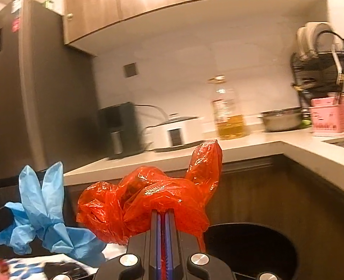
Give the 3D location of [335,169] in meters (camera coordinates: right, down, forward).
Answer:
(0.316, 0.046, 0.335)

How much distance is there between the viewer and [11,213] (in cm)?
15.2

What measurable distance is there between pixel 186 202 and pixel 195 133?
0.976 meters

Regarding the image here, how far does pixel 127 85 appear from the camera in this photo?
141.6 cm

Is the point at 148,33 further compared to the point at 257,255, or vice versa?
the point at 148,33

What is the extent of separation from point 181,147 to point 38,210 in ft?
2.960

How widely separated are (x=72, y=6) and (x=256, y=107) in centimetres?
129.5

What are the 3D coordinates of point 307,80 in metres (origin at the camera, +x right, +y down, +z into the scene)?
(0.812, -0.375, 1.101)

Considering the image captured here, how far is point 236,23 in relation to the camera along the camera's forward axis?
124.8 centimetres

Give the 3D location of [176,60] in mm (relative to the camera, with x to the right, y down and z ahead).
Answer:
(31, -506, 1346)

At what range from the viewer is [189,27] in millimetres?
1290

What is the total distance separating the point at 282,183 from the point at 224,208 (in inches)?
9.66

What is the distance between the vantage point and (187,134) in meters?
1.060

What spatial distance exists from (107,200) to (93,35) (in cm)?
122.5

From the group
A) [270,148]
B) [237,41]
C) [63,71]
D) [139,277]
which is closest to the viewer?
[139,277]

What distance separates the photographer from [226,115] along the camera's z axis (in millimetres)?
1095

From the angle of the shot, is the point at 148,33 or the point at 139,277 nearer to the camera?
the point at 139,277

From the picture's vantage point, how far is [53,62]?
3.282 feet

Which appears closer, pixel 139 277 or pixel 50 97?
pixel 139 277

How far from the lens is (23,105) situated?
793mm

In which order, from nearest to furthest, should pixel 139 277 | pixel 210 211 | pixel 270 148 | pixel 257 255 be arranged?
pixel 139 277, pixel 257 255, pixel 270 148, pixel 210 211

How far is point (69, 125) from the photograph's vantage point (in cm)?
109.3

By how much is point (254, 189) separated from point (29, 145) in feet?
3.122
